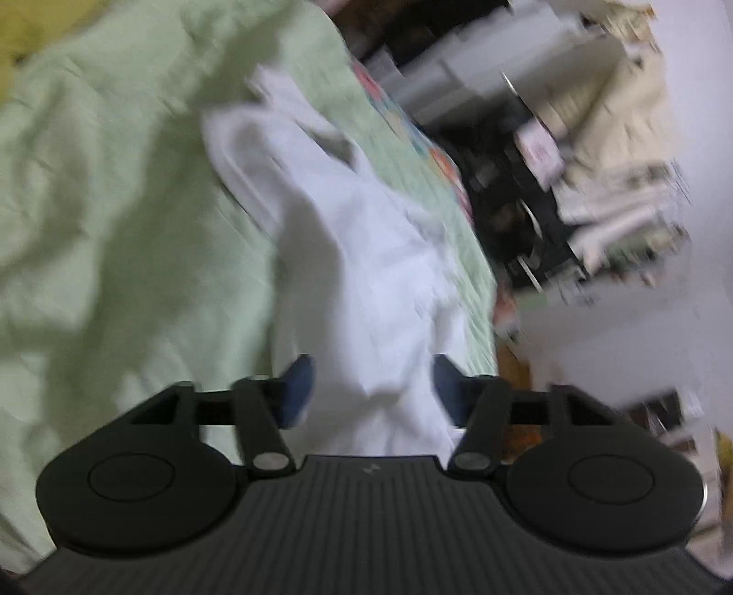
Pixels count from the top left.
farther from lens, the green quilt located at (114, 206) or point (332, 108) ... Point (332, 108).
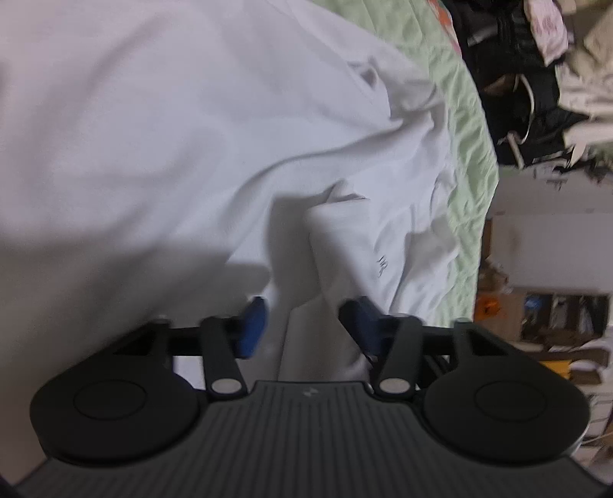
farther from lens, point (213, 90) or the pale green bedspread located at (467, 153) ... The pale green bedspread located at (467, 153).
